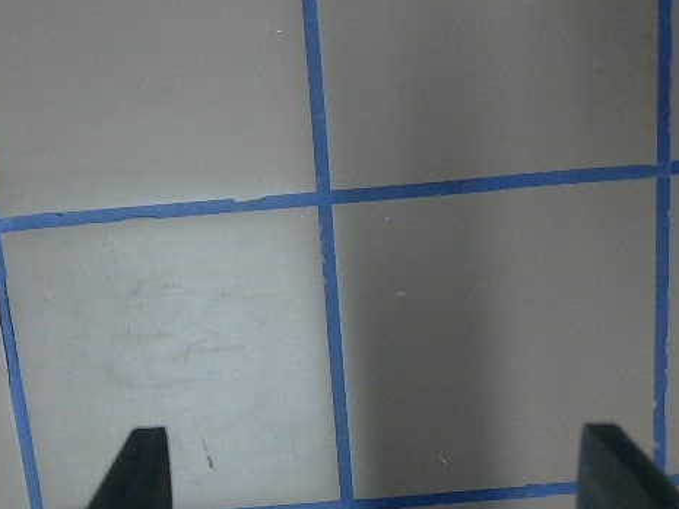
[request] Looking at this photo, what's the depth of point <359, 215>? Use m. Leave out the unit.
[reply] 0.486
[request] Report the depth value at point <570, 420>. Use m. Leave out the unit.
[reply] 0.513
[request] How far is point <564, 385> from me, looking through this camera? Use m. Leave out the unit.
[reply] 0.509
